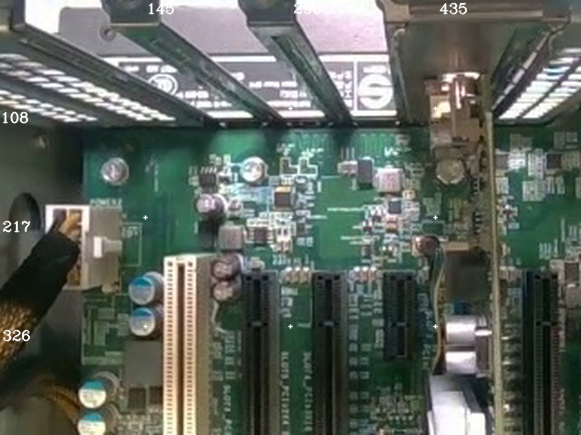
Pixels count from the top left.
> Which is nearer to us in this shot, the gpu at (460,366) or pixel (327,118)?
the gpu at (460,366)
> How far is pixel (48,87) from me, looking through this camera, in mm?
approx. 161 mm
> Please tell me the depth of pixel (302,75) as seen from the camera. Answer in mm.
approx. 147 mm
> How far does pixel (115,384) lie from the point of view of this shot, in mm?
approx. 222 mm
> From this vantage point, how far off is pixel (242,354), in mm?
approx. 215 mm
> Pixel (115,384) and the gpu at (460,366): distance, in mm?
approx. 112 mm
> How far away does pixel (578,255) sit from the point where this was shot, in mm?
approx. 202 mm
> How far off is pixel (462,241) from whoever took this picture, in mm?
approx. 207 mm
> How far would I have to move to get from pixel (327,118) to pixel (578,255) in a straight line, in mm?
approx. 84 mm
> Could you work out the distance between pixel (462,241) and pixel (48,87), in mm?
approx. 117 mm
